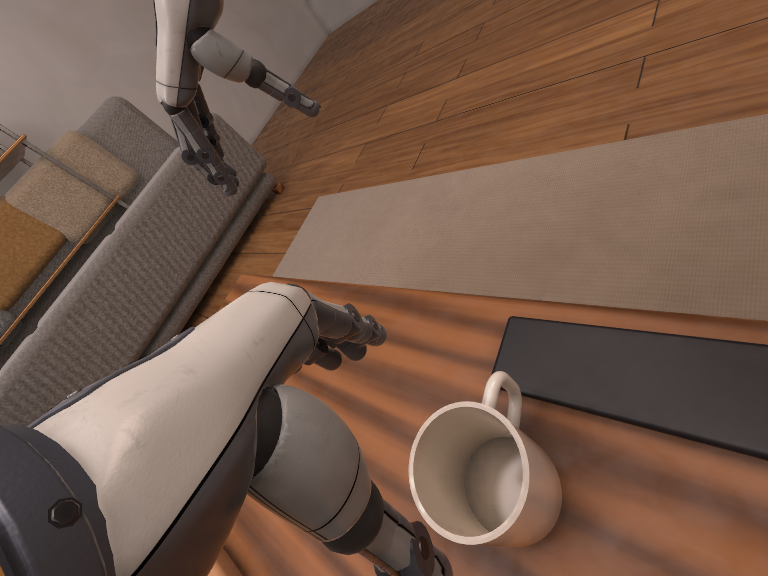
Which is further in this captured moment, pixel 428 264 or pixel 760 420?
pixel 428 264

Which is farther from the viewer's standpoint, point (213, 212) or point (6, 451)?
point (213, 212)

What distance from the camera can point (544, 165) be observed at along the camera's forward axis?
1.061 m

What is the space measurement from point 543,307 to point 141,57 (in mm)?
3561

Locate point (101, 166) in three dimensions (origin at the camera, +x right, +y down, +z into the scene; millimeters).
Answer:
(-1601, -688, 2041)

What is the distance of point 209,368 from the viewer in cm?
8.4

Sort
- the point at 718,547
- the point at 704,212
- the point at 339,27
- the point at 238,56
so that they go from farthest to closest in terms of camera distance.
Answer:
1. the point at 339,27
2. the point at 704,212
3. the point at 238,56
4. the point at 718,547

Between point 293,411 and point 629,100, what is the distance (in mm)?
1287

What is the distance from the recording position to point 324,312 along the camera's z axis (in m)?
0.153

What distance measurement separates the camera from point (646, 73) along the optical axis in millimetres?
1024

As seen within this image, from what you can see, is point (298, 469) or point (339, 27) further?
point (339, 27)

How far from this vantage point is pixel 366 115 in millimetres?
2090

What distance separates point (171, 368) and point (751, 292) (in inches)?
34.40

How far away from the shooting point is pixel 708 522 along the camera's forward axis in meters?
0.234

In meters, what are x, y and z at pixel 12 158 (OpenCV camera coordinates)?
(-1.961, -0.684, 1.902)

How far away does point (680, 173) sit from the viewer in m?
0.807

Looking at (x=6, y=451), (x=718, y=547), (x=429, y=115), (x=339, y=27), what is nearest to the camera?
(x=6, y=451)

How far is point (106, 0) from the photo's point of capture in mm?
2562

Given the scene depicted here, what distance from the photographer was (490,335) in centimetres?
39.7

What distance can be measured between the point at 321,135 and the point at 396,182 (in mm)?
1135

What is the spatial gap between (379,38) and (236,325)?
324.3 centimetres

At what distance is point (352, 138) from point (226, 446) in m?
2.154

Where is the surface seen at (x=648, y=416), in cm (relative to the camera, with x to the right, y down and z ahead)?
(19.9, 9.7, 27.1)
